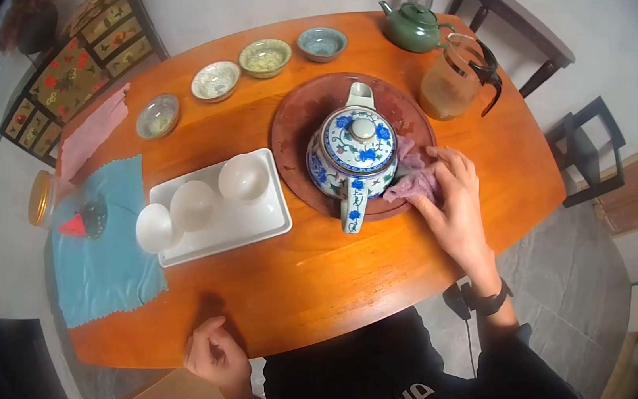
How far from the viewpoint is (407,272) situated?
1.033 ft

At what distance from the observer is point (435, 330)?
3.143ft

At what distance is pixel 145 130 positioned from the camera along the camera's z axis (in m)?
0.32

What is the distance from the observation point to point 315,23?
422mm

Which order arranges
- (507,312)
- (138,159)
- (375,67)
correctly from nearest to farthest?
(507,312)
(138,159)
(375,67)

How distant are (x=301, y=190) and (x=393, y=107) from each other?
0.20 m

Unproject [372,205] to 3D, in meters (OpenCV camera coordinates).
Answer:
(0.070, 0.008, 0.315)

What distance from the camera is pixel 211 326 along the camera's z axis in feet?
0.79

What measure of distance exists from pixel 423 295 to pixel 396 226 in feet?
0.36

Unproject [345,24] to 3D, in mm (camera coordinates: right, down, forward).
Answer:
(55, -378, 428)

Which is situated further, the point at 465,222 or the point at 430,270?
the point at 430,270

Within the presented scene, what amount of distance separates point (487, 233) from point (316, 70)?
40.5cm

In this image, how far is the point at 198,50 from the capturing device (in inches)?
17.32

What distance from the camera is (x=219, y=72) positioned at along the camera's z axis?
359 mm

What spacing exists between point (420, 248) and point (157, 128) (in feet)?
1.53

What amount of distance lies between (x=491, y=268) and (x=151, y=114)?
1.879 feet

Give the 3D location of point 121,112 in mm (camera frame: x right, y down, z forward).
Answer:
(-404, -174, 350)

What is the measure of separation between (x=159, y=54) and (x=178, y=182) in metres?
0.98

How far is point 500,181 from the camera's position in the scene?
34.5 centimetres

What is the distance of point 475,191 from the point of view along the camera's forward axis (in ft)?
0.89

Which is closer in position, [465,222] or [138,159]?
[465,222]

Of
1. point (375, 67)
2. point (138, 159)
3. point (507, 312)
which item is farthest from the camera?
point (375, 67)

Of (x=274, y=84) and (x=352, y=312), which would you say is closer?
(x=352, y=312)
